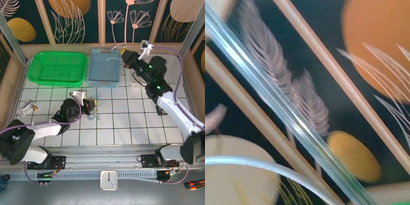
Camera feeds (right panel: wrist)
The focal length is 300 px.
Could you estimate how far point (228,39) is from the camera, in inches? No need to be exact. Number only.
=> 33
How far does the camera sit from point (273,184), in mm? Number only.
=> 809
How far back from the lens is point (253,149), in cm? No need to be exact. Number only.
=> 82
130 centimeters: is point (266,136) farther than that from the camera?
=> No
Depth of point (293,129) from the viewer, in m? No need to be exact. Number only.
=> 0.87
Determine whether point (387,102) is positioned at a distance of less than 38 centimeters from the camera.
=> No
